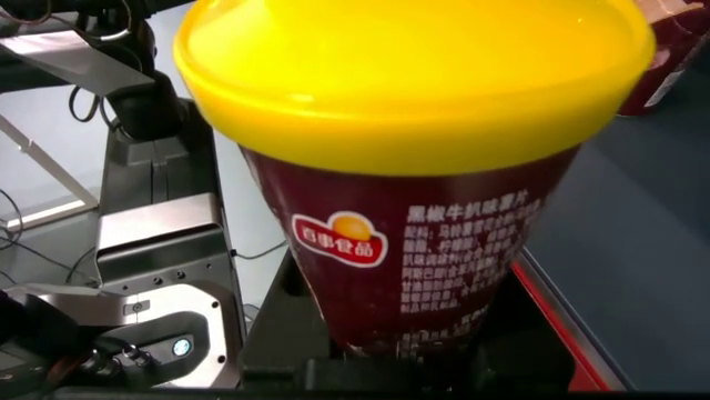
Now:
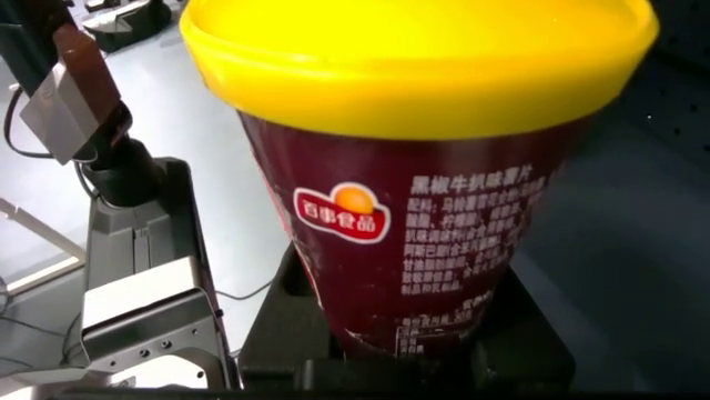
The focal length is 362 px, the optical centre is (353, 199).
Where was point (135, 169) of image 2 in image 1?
[159, 102]
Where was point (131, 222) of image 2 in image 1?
[150, 155]
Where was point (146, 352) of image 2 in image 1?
[160, 280]
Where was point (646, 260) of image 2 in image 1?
[673, 216]
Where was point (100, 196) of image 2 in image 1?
[119, 126]
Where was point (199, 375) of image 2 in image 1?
[213, 305]
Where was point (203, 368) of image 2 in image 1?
[218, 299]
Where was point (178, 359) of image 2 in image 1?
[192, 288]
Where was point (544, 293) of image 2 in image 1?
[578, 234]
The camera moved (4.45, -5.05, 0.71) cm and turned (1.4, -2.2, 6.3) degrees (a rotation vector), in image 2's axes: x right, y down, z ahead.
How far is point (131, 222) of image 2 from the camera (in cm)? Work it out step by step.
Same point in image 1: (150, 155)
Lens distortion: small
Without the rotation = (150, 155) rotated by (-1.4, 2.2, -6.3) degrees = (165, 186)
Parallax in y = 186 − 222 = -36 px
Pixels from centre = 186 − 199 = -13 px
Depth = (focal length × move down − pixels from centre × move ahead) ÷ parallax = (362 × (-5.05) − (-13) × 0.71) ÷ (-36) = (-1828.1 − (-9.23)) ÷ (-36) = -1818.87 ÷ (-36) = 50.5 cm
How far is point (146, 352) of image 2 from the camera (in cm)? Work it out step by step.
Same point in image 1: (160, 280)
Lens distortion: small
Without the rotation = (160, 280) rotated by (-1.4, 2.2, -6.3) degrees = (187, 307)
Parallax in y = 307 − 352 = -45 px
Pixels from centre = 307 − 199 = 108 px
Depth = (focal length × move down − pixels from centre × move ahead) ÷ parallax = (362 × (-5.05) − 108 × 0.71) ÷ (-45) = (-1828.1 − 76.68) ÷ (-45) = -1904.78 ÷ (-45) = 42.3 cm
